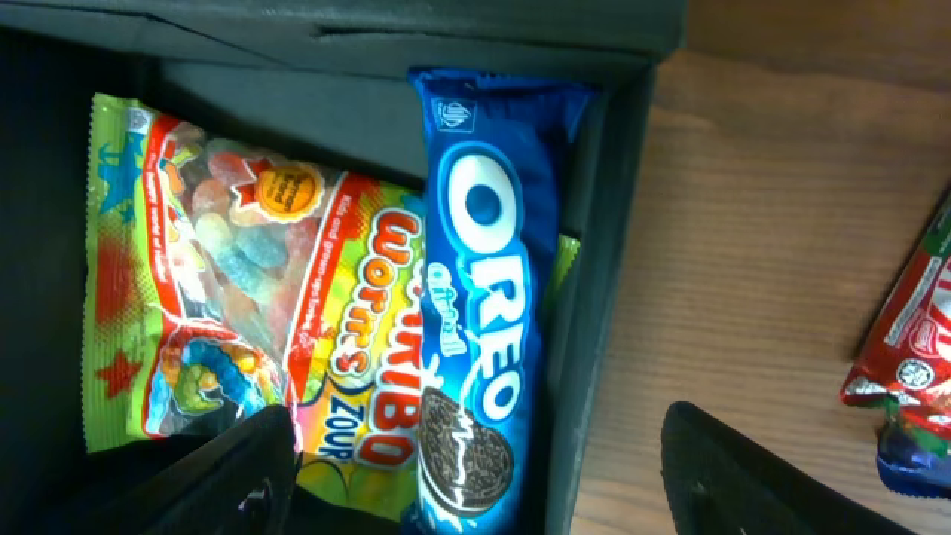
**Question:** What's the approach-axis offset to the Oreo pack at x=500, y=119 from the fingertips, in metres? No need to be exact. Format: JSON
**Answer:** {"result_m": 0.08}

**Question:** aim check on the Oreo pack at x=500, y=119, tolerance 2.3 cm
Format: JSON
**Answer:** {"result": false}

